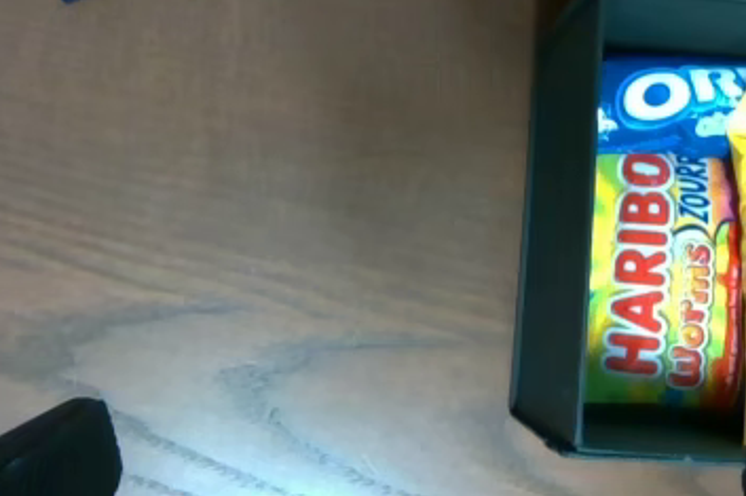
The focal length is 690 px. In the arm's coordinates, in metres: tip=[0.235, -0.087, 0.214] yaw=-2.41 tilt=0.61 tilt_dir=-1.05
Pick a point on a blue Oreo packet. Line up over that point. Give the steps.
Blue Oreo packet: pixel (666, 98)
Going straight down, the gripper lands at: (350, 336)
Gap right in the picture ≈ 0.134 m
Gap up in the picture ≈ 0.107 m
Picture right, in the arm's axes = (cos(yaw), sin(yaw)) = (cos(-2.41), sin(-2.41)) = (-0.744, -0.668)
Picture up, in the arm's axes = (-sin(yaw), cos(yaw)) = (0.668, -0.744)
Move = gap right × picture right + gap up × picture up = 0.134 × (-0.744, -0.668) + 0.107 × (0.668, -0.744) = (-0.028, -0.169) m
Target = tip + move = (0.235, -0.087) + (-0.028, -0.169) = (0.207, -0.256) m
Distance to move = √((-0.028)² + (-0.169)²) = 0.171 m
Lined up before the move (within 0.02 m)? 0.171 ≥ 0.02, so no
